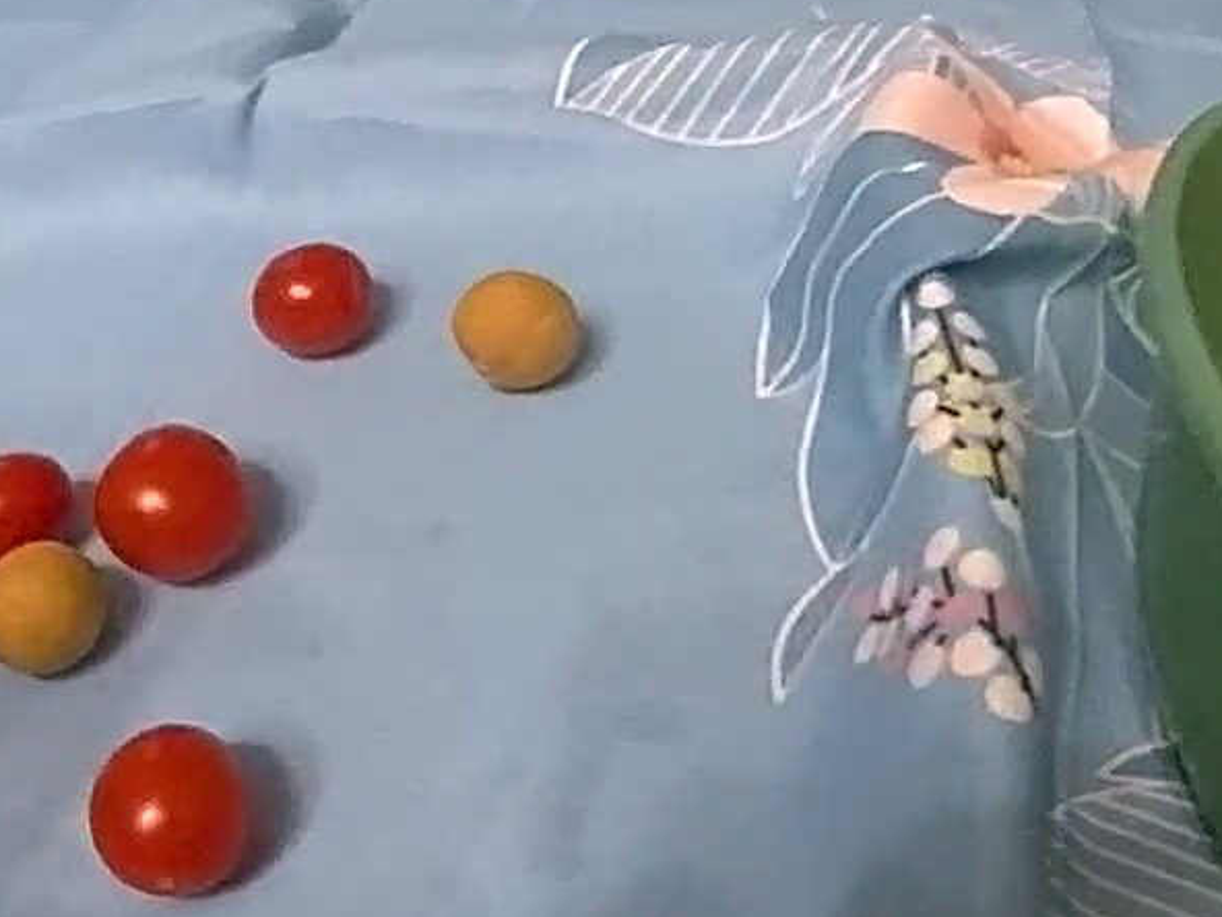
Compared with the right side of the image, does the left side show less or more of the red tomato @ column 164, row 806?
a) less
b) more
b
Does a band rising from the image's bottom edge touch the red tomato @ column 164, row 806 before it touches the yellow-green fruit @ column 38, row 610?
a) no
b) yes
b
